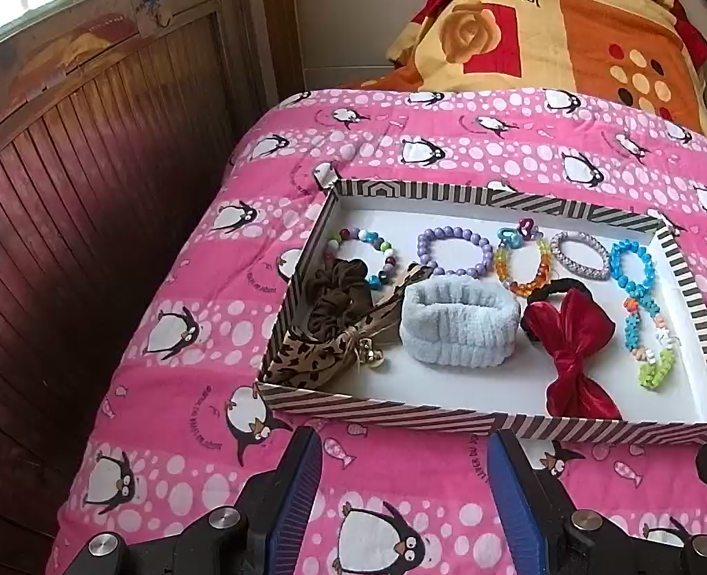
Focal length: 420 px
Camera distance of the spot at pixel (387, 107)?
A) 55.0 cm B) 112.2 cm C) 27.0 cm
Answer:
A) 55.0 cm
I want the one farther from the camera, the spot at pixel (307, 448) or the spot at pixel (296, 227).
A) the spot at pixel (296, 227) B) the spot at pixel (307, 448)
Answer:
A) the spot at pixel (296, 227)
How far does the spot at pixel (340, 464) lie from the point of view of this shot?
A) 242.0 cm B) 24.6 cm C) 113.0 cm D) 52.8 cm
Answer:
B) 24.6 cm
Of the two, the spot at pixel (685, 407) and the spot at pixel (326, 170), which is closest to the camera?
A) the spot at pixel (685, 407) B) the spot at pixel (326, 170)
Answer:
A) the spot at pixel (685, 407)
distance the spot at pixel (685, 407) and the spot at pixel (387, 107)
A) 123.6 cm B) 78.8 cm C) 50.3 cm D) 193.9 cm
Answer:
C) 50.3 cm
